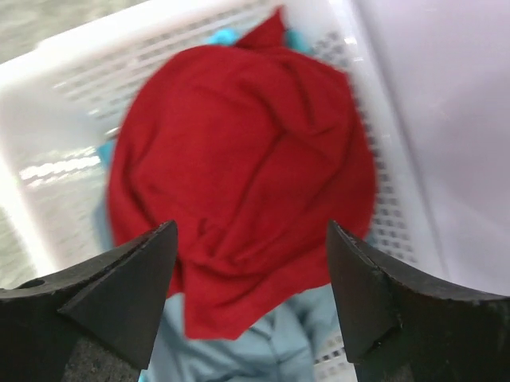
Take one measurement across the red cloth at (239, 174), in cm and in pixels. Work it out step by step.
Actual size ~ 20.2 cm
Opposite edges: (170, 59), (308, 288)
Size in pixels = sqrt((308 - 170)**2 + (288 - 59)**2) = 267 px
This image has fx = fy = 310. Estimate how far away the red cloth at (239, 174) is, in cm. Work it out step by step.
Distance = focal length * actual size / size in pixels = 310 * 20.2 / 267 = 23.5 cm
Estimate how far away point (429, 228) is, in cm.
24.1
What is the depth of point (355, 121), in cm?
21.8
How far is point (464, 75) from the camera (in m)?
0.171
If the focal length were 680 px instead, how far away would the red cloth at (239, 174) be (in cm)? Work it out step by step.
Distance = focal length * actual size / size in pixels = 680 * 20.2 / 267 = 51.4 cm
